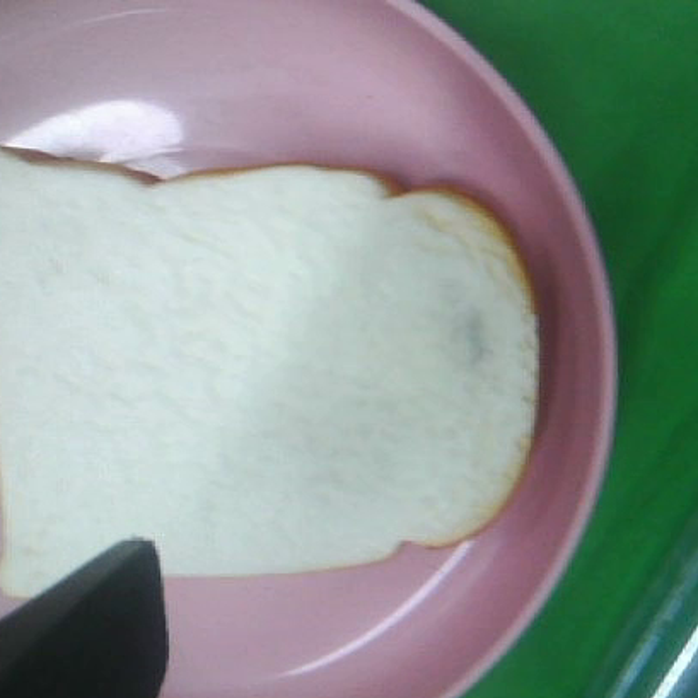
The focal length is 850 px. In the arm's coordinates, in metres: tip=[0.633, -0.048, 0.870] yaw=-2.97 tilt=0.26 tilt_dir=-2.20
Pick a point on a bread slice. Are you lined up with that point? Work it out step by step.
Bread slice: pixel (263, 371)
Spot straight below the gripper: (387, 438)
Gap right in the picture: about -0.028 m
Gap up in the picture: about 0.017 m
Picture right, in the arm's axes = (cos(yaw), sin(yaw)) = (cos(-2.97), sin(-2.97)) = (-0.985, -0.171)
Picture up, in the arm's axes = (-sin(yaw), cos(yaw)) = (0.171, -0.985)
Move = gap right * picture right + gap up * picture up = -0.028 * (-0.985, -0.171) + 0.017 * (0.171, -0.985) = (0.030, -0.012) m
Goal = tip + move = (0.633, -0.048) + (0.030, -0.012) = (0.663, -0.060) m
Length of the move = sqrt(0.030^2 + (-0.012)^2) = 0.032 m
Lined up (within 0.02 m)? 0.032 >= 0.02, so no
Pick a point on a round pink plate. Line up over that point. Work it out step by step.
Round pink plate: pixel (297, 673)
Spot straight below the gripper: (387, 438)
Gap right in the picture: about -0.022 m
Gap up in the picture: about -0.070 m
Picture right, in the arm's axes = (cos(yaw), sin(yaw)) = (cos(-2.97), sin(-2.97)) = (-0.985, -0.171)
Picture up, in the arm's axes = (-sin(yaw), cos(yaw)) = (0.171, -0.985)
Move = gap right * picture right + gap up * picture up = -0.022 * (-0.985, -0.171) + (-0.070) * (0.171, -0.985) = (0.010, 0.073) m
Goal = tip + move = (0.633, -0.048) + (0.010, 0.073) = (0.643, 0.025) m
Length of the move = sqrt(0.010^2 + 0.073^2) = 0.074 m
Lined up to begin with (within 0.02 m)? 0.074 >= 0.02, so no
